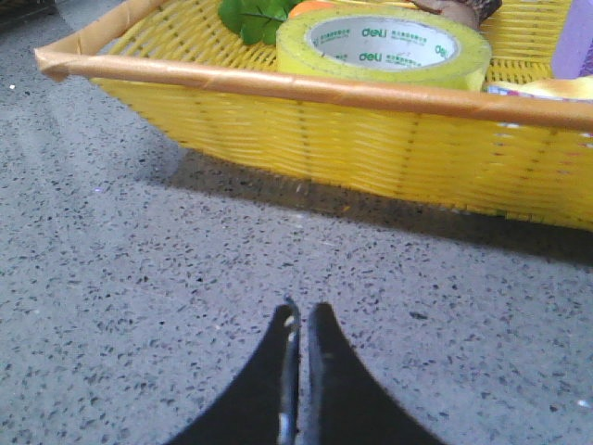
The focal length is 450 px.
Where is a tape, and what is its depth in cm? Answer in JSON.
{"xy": [382, 44], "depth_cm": 28.5}
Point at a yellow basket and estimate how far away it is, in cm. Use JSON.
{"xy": [510, 157], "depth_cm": 17.2}
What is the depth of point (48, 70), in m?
0.208
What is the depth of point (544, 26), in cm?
36.3
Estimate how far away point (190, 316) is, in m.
0.170
